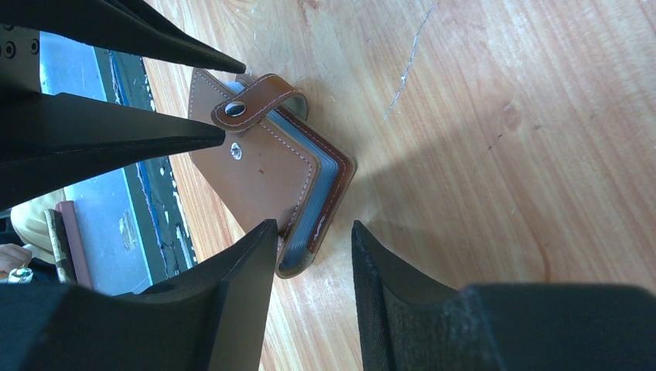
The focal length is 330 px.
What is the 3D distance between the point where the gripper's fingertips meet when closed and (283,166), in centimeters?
3.0

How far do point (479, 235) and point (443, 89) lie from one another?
54mm

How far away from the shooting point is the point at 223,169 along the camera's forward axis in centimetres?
18.6

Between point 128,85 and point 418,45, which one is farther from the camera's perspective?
point 128,85

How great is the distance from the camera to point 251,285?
0.316 ft

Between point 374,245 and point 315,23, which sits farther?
point 315,23

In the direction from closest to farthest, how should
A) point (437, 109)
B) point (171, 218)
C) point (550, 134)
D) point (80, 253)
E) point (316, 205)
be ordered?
1. point (550, 134)
2. point (437, 109)
3. point (316, 205)
4. point (171, 218)
5. point (80, 253)

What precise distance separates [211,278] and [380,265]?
4.4 cm

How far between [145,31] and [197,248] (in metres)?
0.21

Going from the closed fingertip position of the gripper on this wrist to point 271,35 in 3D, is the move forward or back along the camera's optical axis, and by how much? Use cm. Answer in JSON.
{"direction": "forward", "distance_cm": 3.4}

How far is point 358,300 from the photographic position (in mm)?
108

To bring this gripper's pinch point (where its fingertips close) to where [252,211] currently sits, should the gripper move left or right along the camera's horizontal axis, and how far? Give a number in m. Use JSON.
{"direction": "left", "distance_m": 0.032}

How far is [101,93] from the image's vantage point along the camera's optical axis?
1.386ft

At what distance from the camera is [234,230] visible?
234mm

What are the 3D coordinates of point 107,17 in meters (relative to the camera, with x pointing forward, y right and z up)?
(0.098, -0.065, 0.050)

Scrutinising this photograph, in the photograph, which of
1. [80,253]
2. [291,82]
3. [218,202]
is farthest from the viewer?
[80,253]

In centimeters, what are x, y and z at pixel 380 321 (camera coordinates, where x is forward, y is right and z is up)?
(6.9, 1.1, -2.9)

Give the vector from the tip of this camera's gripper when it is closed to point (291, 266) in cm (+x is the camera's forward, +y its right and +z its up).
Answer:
(1.4, -1.1, -2.1)

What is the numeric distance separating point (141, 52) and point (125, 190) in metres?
0.34

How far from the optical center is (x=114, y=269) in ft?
1.57

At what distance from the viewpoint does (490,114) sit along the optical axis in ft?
0.36

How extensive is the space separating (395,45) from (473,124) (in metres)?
0.04

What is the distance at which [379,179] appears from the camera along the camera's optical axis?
0.474 ft

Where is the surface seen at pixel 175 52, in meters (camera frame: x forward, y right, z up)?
(0.119, -0.054, 0.047)

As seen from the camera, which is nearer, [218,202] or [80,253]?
[218,202]

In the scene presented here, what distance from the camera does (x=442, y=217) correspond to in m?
0.13
